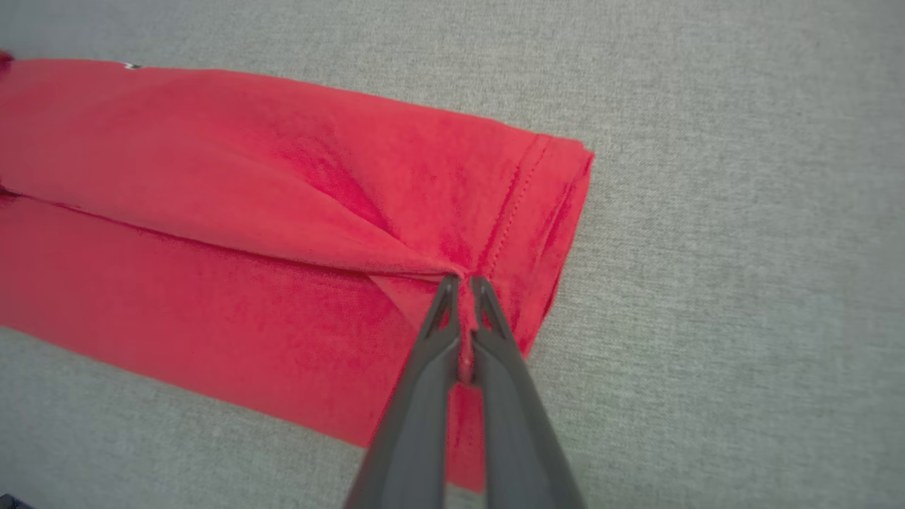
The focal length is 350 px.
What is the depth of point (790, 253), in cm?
12.0
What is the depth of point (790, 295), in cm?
11.6
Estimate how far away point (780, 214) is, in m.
0.124
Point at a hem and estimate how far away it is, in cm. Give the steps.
Location: (520, 198)
Endpoints: (499, 231), (567, 253)
Span in pixels = sqrt((567 - 499)**2 + (253 - 231)**2) = 71 px
Physical span ~ 2.5 cm
Depth = focal length * physical span / span in pixels = 350 * 2.5 / 71 = 12.3 cm
